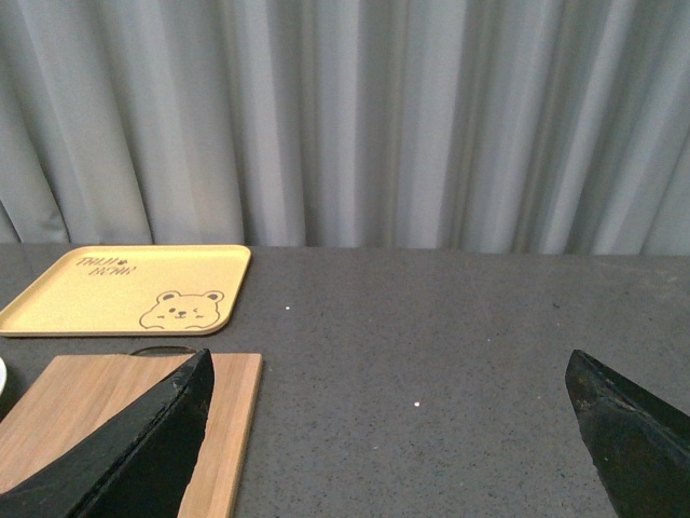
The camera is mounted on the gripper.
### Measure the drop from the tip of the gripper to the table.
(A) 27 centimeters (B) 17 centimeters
A

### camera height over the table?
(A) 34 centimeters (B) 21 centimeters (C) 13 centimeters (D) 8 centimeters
A

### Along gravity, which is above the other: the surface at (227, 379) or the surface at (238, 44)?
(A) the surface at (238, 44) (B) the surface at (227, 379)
A

